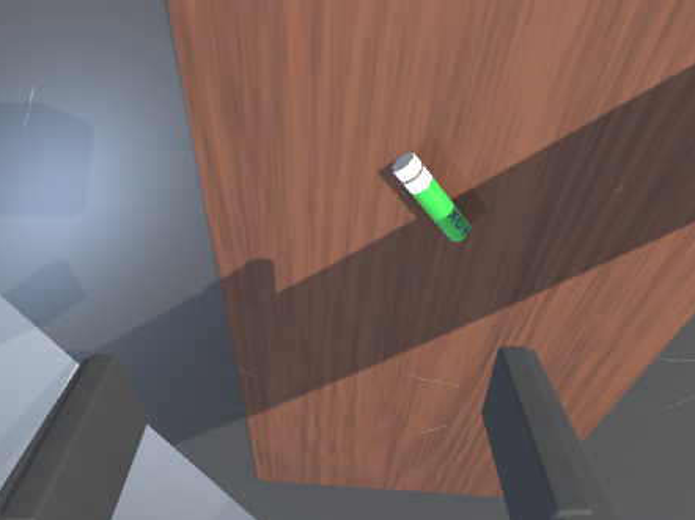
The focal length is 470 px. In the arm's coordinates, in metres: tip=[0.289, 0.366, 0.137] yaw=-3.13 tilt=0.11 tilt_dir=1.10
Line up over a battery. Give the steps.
Battery: at (431, 197)
Spot straight below the gripper: (337, 153)
Error right in the image ≈ 0.038 m
Error up in the image ≈ -0.012 m
Image right, in the arm's axes = (cos(yaw), sin(yaw)) = (cos(-3.13), sin(-3.13)) = (-1.000, -0.012)
Image up, in the arm's axes = (-sin(yaw), cos(yaw)) = (0.012, -1.000)
Move = error right × image right + error up × image up = 0.038 × (-1.000, -0.012) + (-0.012) × (0.012, -1.000) = (-0.038, 0.012) m
Target = tip + move = (0.289, 0.366) + (-0.038, 0.012) = (0.251, 0.378) m
Distance to move = √((-0.038)² + 0.012²) = 0.040 m
Lined up before moving (within 0.02 m)? 0.040 ≥ 0.02, so no
